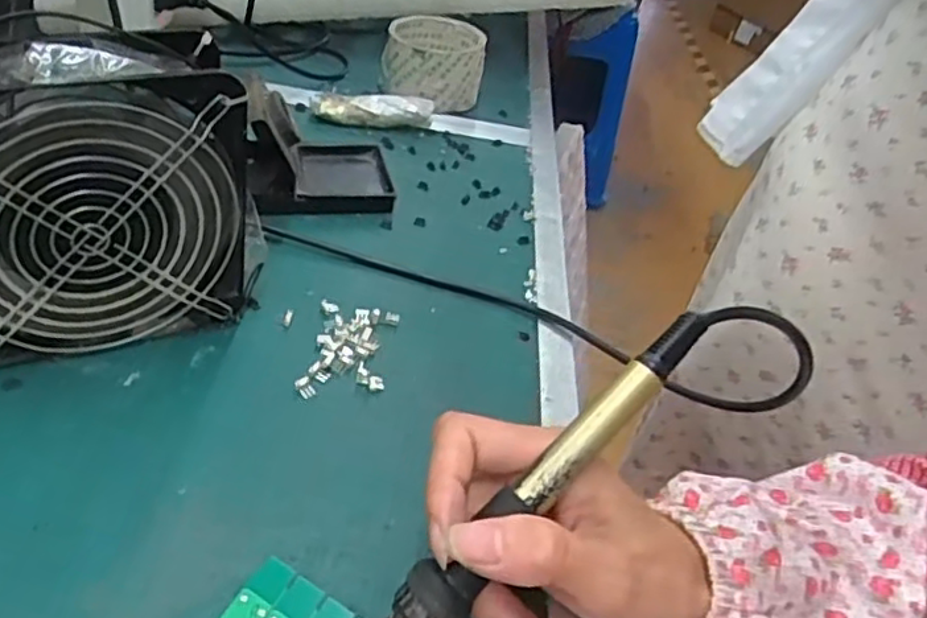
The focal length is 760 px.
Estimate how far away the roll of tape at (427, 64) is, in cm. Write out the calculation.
Edges: (380, 64), (484, 64)
True size ≈ 9.0 cm
Apparent size = 484 − 380 = 104 px
Depth = focal length × true size / apparent size = 760 × 9.0 / 104 = 65.8 cm
